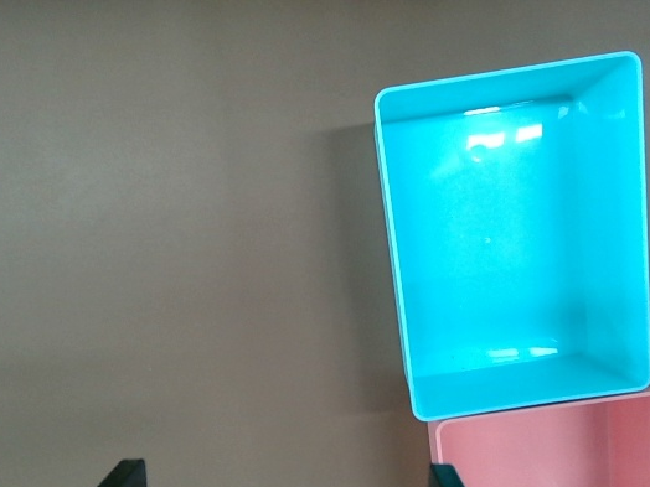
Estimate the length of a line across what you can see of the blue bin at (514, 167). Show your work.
True span ~ 32.0 cm
Edge pixels: (504, 70), (545, 401)
Span in pixels = sqrt((545 - 504)**2 + (401 - 70)**2) = 334 px
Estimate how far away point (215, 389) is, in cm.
58.2
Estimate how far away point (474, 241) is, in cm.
55.1
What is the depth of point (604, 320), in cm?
52.5
